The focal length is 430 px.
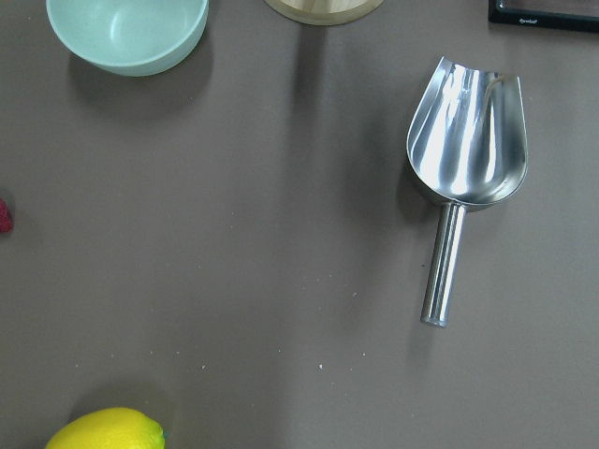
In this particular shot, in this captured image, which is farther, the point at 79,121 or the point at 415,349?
the point at 79,121

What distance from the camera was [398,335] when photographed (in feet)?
1.19

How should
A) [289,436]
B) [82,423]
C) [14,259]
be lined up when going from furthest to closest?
1. [14,259]
2. [289,436]
3. [82,423]

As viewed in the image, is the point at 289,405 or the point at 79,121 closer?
the point at 289,405

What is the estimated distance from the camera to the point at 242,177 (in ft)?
1.26

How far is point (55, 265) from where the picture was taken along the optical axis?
1.229 feet

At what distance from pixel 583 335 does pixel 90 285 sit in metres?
0.42

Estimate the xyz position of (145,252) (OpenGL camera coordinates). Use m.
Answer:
(-0.135, -0.025, -0.376)

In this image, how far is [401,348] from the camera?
359mm

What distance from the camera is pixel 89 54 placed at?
36.6 centimetres

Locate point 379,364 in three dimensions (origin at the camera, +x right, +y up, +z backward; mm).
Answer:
(65, -117, -358)

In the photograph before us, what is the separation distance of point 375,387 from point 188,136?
0.891 feet

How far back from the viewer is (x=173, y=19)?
40.3 centimetres

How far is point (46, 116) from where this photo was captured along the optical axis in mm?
397

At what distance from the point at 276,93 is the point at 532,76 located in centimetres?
23.5

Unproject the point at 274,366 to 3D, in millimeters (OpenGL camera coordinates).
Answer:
(-22, -119, -359)

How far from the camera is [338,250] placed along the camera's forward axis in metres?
0.37

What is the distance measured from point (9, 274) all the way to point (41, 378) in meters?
0.09

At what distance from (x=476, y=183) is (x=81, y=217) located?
0.34 metres

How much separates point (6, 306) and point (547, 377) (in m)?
0.46

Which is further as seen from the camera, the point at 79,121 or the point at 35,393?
the point at 79,121

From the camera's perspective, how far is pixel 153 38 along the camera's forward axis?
401mm

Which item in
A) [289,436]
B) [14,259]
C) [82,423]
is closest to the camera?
[82,423]
